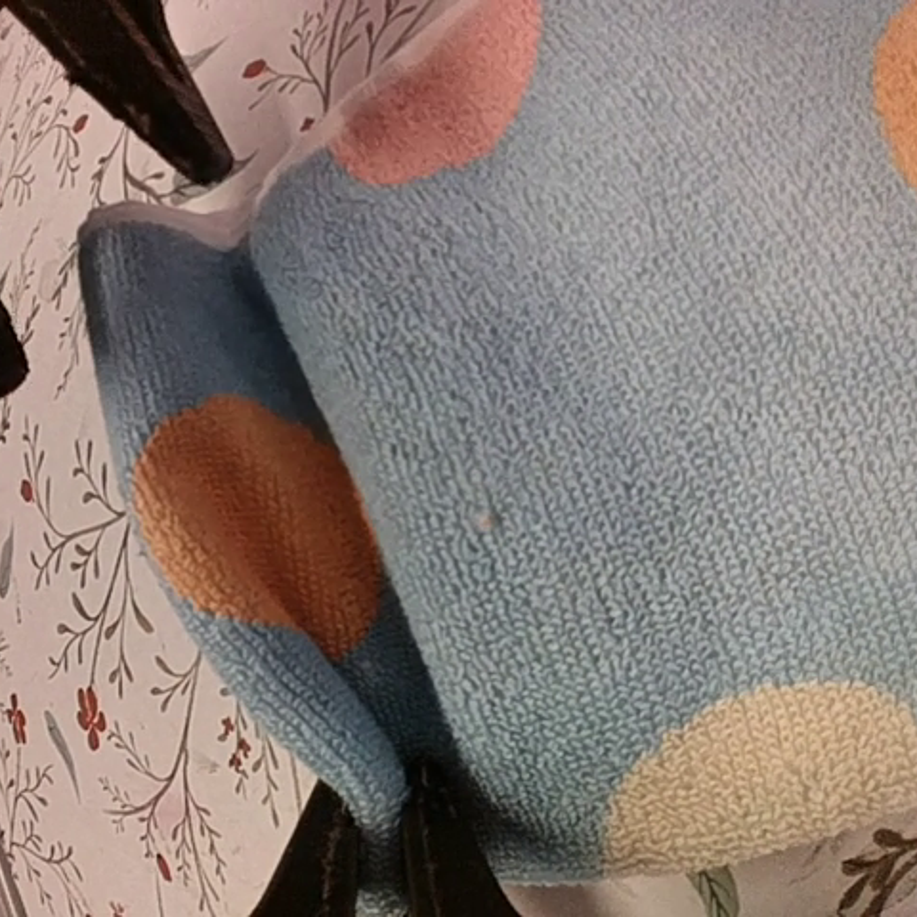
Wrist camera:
left or right the towel @ 549,463	right
camera range to the towel @ 549,463	7.6 centimeters
